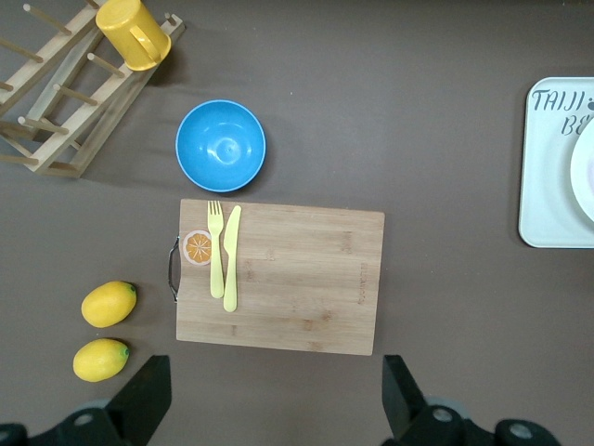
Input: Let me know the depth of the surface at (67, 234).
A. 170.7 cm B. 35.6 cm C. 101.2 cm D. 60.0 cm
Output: D
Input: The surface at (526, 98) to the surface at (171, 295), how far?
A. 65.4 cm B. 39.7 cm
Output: A
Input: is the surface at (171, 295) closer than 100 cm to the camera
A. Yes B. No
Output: A
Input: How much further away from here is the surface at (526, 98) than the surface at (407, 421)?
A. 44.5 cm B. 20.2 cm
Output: A
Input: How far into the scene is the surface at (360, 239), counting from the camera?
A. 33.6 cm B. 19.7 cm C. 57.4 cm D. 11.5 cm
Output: C
